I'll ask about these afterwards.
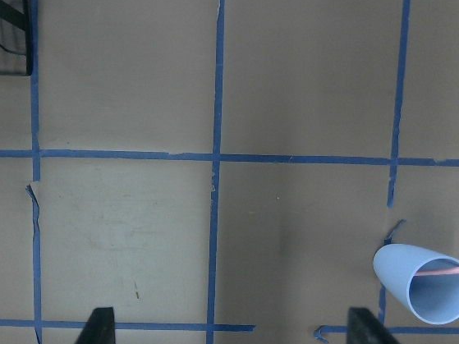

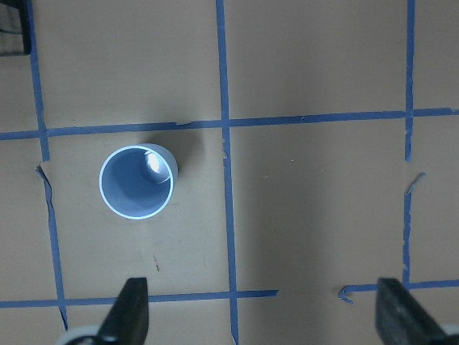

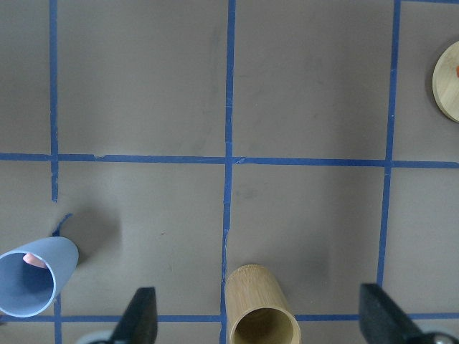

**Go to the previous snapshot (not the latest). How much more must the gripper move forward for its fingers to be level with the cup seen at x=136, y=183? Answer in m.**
I'd say 0.323 m.

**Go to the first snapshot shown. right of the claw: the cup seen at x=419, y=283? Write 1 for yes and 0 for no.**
1

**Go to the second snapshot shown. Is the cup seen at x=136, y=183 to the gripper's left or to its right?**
Left for the cup seen at x=136, y=183.

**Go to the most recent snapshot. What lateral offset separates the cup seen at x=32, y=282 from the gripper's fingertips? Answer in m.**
0.276 m left, approximately.

